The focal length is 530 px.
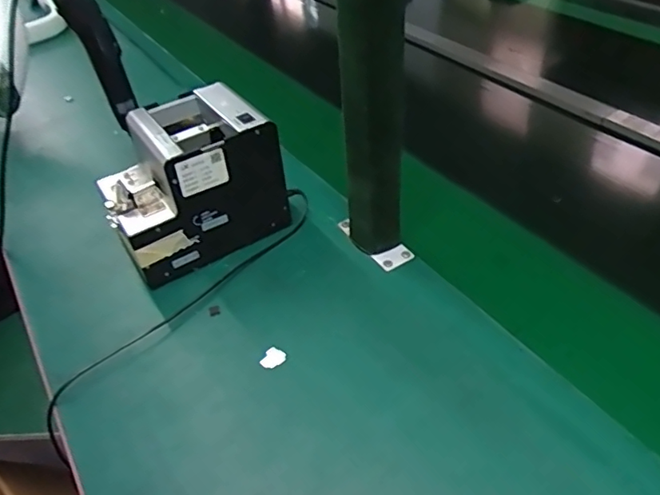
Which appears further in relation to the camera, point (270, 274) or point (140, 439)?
point (270, 274)

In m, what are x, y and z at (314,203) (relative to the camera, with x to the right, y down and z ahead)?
(-0.019, -0.054, 0.666)

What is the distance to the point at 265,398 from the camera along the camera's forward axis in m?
0.479

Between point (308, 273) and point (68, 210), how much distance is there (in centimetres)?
34.2

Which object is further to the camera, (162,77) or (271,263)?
(162,77)

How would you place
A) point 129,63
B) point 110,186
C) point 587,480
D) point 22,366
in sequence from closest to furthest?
point 587,480 → point 110,186 → point 22,366 → point 129,63

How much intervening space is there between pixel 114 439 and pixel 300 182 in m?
0.358

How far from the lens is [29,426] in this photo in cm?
76.9

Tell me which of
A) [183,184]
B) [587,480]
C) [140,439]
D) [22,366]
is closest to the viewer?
[587,480]

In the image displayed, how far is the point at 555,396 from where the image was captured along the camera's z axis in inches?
18.05

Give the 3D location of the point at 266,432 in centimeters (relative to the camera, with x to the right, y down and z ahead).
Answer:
(-5.4, 15.8, 45.4)

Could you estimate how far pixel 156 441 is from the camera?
0.461 meters

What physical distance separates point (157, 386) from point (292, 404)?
4.99 inches

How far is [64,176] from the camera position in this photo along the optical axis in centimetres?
75.4

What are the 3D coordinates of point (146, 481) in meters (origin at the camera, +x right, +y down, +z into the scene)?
(-0.150, 0.192, 0.437)

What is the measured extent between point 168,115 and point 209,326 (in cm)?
24.9

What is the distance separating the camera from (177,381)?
0.497 m

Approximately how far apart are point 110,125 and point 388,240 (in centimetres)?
48.9

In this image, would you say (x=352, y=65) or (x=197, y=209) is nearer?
(x=352, y=65)

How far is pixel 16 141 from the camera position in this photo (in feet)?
2.598

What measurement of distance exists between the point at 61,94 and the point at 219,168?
0.527 meters

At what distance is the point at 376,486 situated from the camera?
42.2 cm

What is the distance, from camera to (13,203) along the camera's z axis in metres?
0.708
